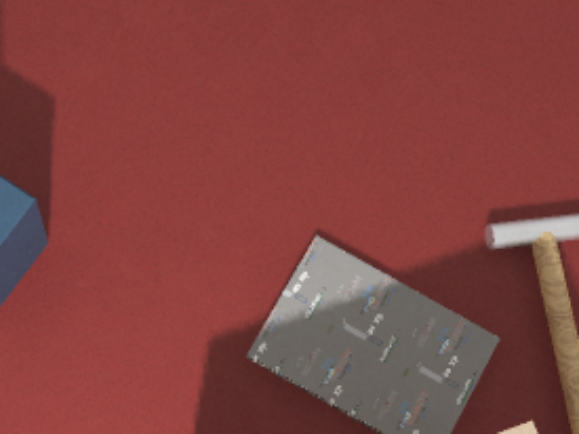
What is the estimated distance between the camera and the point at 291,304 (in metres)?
1.09

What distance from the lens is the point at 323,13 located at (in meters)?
1.22

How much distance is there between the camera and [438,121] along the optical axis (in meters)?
1.20

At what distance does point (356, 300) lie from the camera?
1105 millimetres

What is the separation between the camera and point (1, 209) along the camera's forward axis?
96.7 cm
